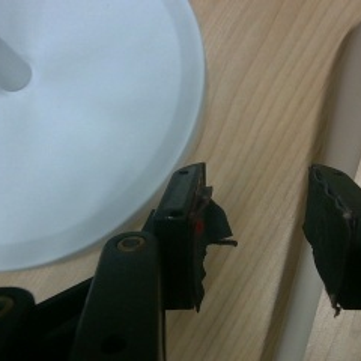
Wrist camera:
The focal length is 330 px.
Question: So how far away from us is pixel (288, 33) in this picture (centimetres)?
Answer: Estimated at 18.6 cm.

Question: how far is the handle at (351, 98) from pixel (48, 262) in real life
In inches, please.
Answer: My estimate is 6.9 in.

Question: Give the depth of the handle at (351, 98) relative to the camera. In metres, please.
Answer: It's about 0.161 m away.

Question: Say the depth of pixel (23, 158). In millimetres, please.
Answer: Its depth is about 184 mm.

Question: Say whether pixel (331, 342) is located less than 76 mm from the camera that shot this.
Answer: nope

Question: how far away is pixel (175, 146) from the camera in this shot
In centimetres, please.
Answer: About 17.2 cm from the camera.

